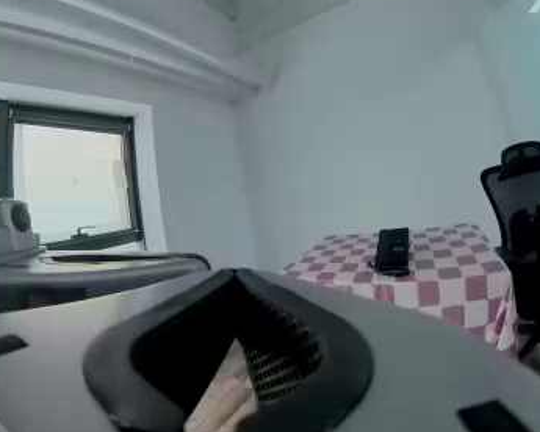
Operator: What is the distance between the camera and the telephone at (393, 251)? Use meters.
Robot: 0.875 meters
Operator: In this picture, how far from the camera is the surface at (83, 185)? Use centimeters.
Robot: 126.4 centimeters
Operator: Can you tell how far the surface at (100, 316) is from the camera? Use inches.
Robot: 2.3 inches
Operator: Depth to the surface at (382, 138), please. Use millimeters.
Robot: 1664 millimeters
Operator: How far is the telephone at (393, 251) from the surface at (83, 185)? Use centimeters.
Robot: 172.9 centimeters
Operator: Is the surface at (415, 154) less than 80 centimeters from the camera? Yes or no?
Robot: no
